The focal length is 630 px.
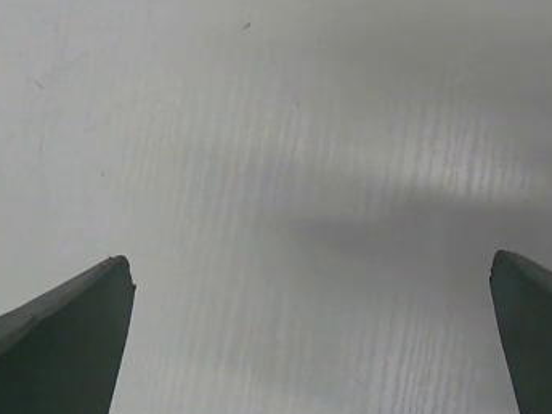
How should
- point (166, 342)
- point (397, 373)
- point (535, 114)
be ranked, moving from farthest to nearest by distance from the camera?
point (166, 342) > point (397, 373) > point (535, 114)

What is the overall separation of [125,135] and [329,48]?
93 millimetres

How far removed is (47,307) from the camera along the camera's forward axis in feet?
0.369

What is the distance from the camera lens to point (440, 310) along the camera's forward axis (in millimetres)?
215

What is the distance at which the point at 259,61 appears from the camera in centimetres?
23.5

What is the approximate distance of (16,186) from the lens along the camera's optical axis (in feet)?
0.945

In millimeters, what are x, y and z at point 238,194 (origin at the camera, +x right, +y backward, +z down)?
(-14, -242, -5)

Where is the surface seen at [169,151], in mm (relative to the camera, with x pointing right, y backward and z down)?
(-42, -253, -22)

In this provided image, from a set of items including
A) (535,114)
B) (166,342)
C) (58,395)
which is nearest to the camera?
(58,395)

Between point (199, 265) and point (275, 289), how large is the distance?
0.033 m

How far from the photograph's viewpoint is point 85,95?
0.267 metres

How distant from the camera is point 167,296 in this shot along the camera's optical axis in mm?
258

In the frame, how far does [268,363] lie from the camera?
24.2 cm

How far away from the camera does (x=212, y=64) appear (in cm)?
24.3

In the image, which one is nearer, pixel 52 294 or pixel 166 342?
pixel 52 294

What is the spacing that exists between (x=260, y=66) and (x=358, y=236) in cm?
7.3

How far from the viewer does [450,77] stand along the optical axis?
8.17 inches

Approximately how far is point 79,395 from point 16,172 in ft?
0.633

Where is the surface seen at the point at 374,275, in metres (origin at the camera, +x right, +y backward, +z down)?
(0.036, -0.223, 0.024)

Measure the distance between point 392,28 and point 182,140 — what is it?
0.093 metres

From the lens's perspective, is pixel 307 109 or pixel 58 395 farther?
pixel 307 109

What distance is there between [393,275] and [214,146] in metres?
0.085
